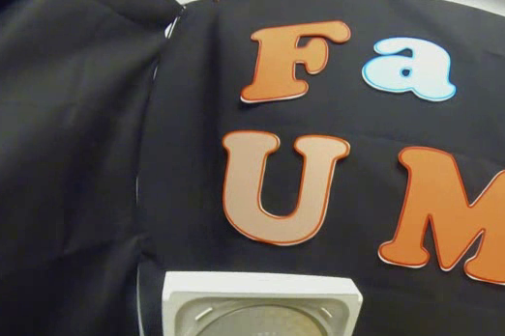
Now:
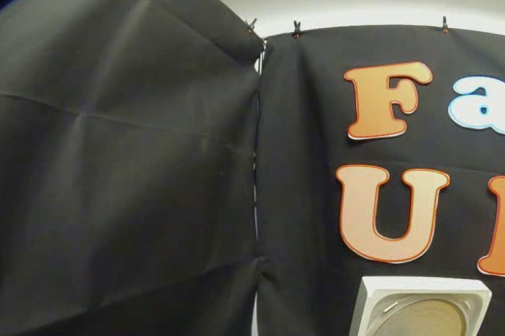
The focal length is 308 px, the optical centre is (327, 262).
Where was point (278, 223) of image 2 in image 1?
[159, 198]
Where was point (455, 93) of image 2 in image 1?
[374, 53]
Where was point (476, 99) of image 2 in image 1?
[399, 61]
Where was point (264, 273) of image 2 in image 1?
[145, 252]
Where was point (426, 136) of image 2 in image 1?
[330, 99]
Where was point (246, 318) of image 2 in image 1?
[126, 301]
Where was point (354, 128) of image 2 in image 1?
[248, 91]
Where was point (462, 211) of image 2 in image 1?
[364, 187]
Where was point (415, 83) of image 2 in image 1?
[329, 42]
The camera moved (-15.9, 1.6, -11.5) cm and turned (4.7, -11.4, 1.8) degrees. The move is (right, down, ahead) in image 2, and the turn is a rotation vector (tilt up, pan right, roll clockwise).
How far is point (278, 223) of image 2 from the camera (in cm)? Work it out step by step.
Match in image 1: (159, 198)
Lens distortion: too large to triangulate
Depth ≈ 96.0 cm
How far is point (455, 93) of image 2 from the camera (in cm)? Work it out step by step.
Match in image 1: (374, 53)
Lens distortion: too large to triangulate
Depth ≈ 73.0 cm
